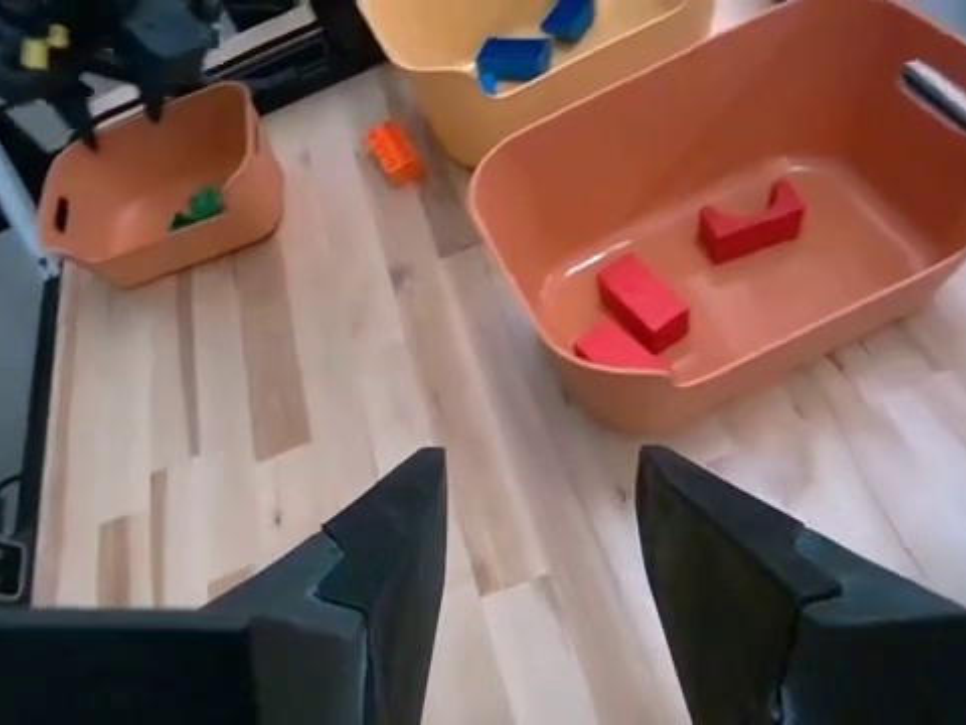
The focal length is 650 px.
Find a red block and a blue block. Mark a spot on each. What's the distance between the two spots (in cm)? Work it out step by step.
Red block: pixel (647, 305), depth ≈ 41.6 cm
Blue block: pixel (512, 57), depth ≈ 58.4 cm
Offset across the image ≈ 25.2 cm
Depth offset = 58.4 − 41.6 = 16.8 cm
Total distance = √(offset across the image² + depth offset²) = √(25.2² + 16.8²) = 30.3 cm
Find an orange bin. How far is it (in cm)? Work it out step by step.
Position in the image: (775, 103)
Edge pixels: (705, 42), (851, 338)
Apparent size = √((851 − 705)² + (338 − 42)²) = 330 px
True size ≈ 20.2 cm
Depth = focal length × true size ÷ apparent size = 650 × 20.2 ÷ 330 = 39.8 cm
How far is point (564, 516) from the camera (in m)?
0.397
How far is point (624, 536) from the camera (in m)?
0.382
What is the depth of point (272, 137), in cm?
67.2
